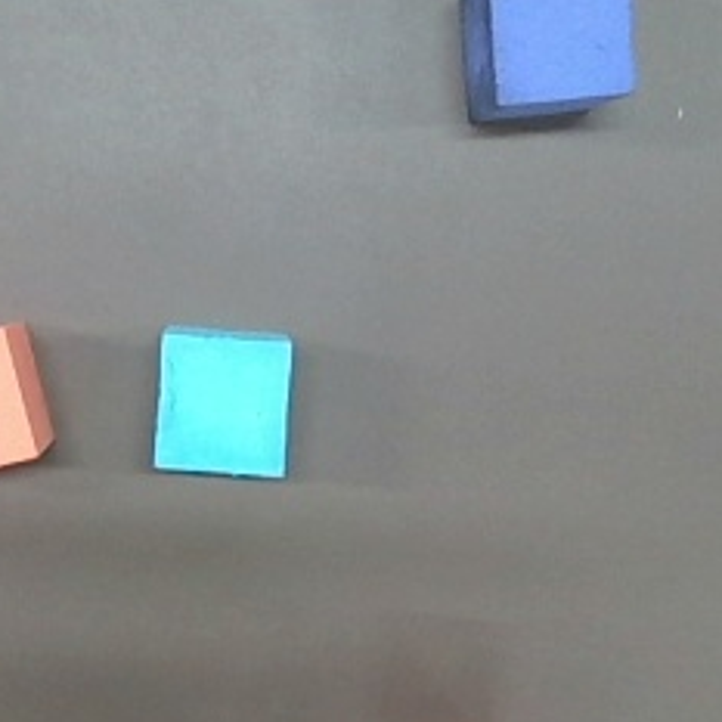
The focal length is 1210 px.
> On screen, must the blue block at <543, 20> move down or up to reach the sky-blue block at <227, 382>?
down
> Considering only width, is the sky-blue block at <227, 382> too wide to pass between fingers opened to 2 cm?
Yes.
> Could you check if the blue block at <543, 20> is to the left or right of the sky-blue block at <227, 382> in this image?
right
